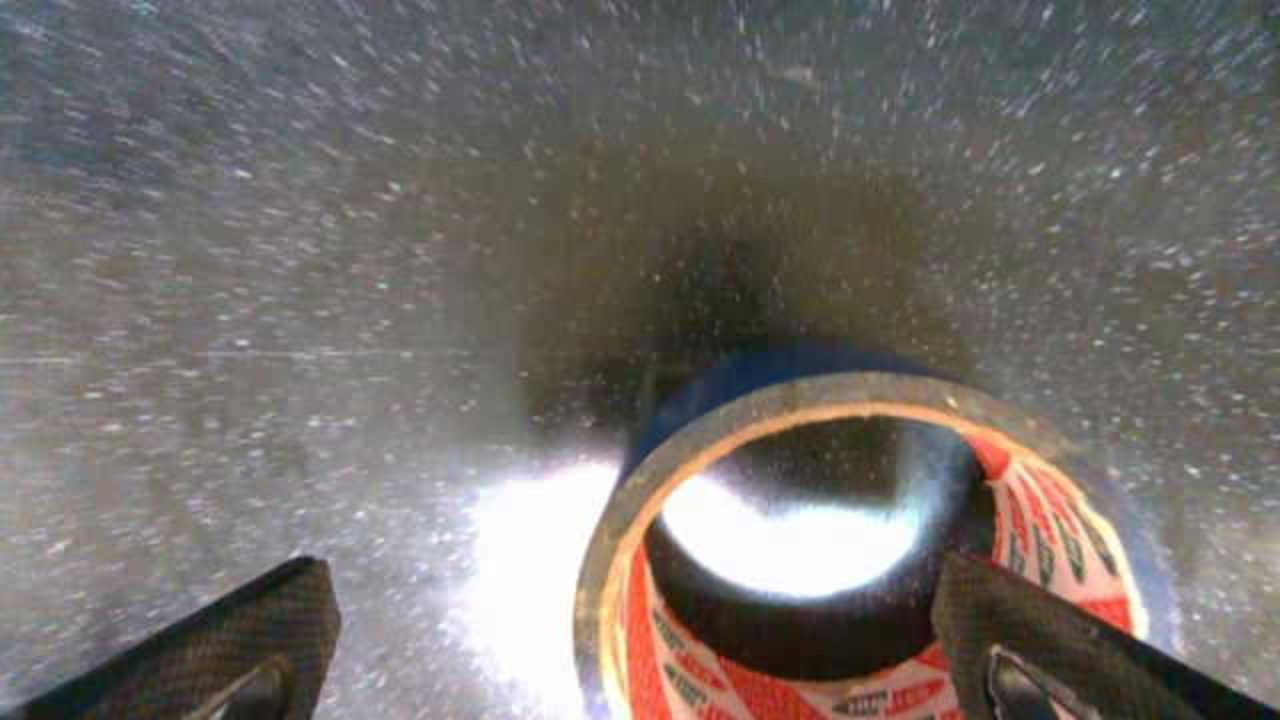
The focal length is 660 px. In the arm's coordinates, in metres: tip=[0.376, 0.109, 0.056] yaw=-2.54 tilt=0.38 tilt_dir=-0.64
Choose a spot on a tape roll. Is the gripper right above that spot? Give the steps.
Tape roll: pixel (801, 409)
Where the gripper would land: (638, 567)
Offset right in the image ≈ 0.023 m
Offset up in the image ≈ 0.026 m
Image right, in the arm's axes = (cos(yaw), sin(yaw)) = (cos(-2.54), sin(-2.54)) = (-0.824, -0.566)
Image up, in the arm's axes = (-sin(yaw), cos(yaw)) = (0.566, -0.824)
Move = offset right × image right + offset up × image up = 0.023 × (-0.824, -0.566) + 0.026 × (0.566, -0.824) = (-0.004, -0.034) m
Target = tip + move = (0.376, 0.109) + (-0.004, -0.034) = (0.372, 0.075) m
Length of the move = √((-0.004)² + (-0.034)²) = 0.034 m
Lined up (within 0.02 m)? 0.034 ≥ 0.02, so no
